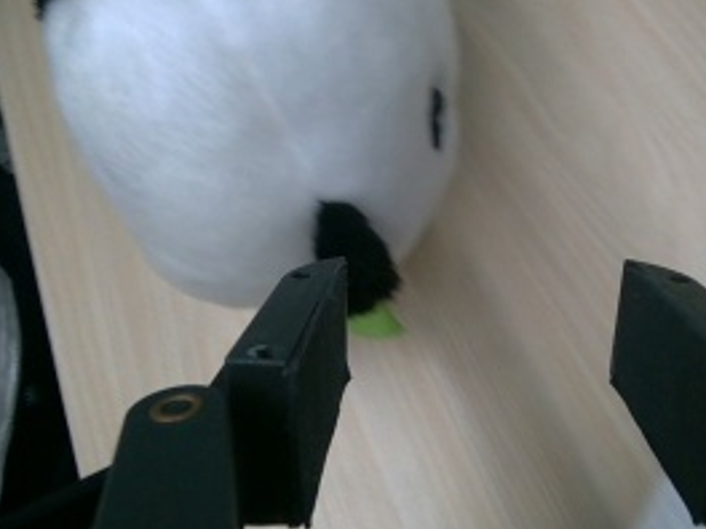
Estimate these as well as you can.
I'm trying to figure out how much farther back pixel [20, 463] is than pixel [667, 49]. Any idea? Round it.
Approximately 11 cm
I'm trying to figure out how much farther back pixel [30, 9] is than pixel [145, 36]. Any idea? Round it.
Approximately 19 cm
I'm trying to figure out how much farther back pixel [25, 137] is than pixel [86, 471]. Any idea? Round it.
Approximately 7 cm
